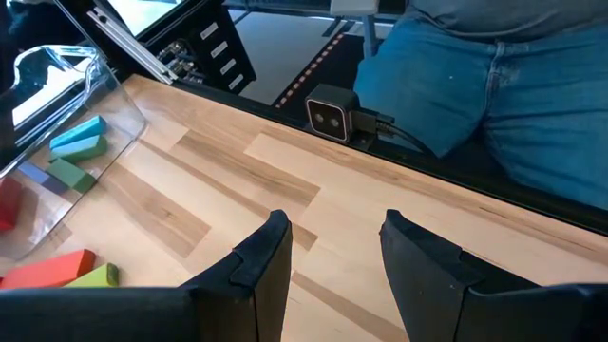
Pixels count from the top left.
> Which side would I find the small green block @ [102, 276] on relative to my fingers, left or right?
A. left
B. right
A
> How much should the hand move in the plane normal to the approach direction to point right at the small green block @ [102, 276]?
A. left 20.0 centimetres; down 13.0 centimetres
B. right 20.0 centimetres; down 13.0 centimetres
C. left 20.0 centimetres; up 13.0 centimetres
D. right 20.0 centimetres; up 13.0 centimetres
A
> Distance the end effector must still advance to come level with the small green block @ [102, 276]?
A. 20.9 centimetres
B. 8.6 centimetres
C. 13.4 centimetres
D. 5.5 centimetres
C
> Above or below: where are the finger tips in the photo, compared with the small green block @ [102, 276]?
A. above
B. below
A
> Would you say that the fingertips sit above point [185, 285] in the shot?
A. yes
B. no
A
